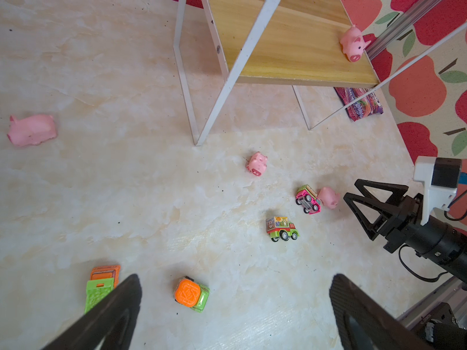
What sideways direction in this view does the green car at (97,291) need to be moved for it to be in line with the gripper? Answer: right
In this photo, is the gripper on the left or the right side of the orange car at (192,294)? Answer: right
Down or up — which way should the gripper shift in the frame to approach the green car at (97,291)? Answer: down
